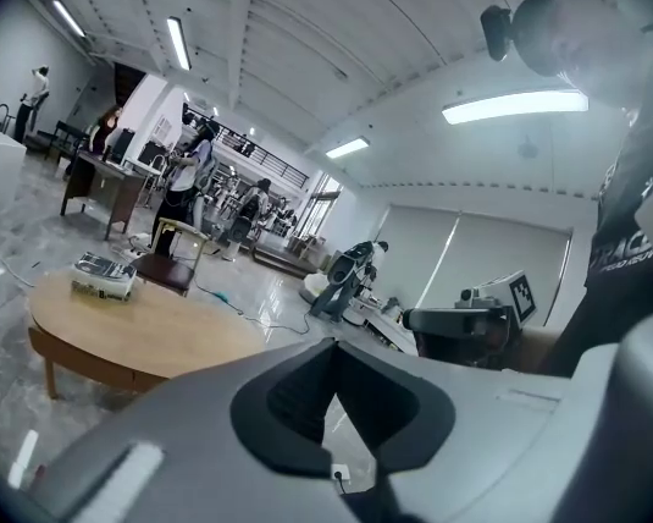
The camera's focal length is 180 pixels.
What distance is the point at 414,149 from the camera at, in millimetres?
2365 millimetres
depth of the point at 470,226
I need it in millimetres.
2519 millimetres
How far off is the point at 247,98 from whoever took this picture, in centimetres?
275.3 centimetres
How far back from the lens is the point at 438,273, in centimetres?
277.9 centimetres
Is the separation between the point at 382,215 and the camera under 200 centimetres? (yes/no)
no
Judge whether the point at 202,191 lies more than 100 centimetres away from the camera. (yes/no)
yes
